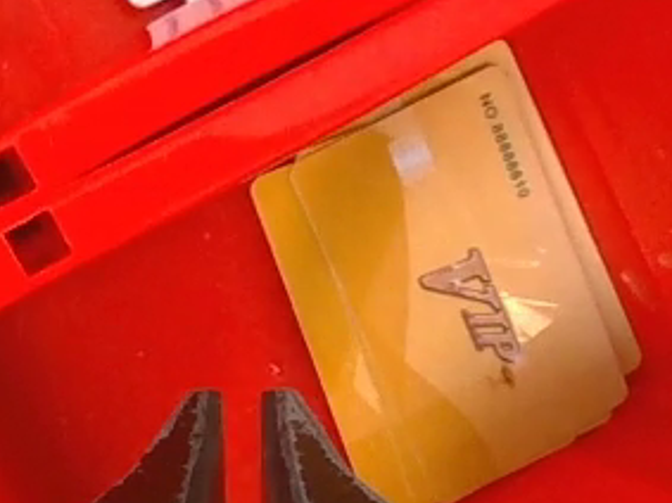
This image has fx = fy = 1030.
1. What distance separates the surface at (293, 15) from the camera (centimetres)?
14.8 cm
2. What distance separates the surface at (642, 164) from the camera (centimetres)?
21.6 cm
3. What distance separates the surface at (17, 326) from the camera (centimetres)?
20.7 cm
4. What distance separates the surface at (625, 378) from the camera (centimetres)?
24.8 cm
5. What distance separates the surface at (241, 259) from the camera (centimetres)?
22.2 cm
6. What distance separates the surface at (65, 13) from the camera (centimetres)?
21.0 cm
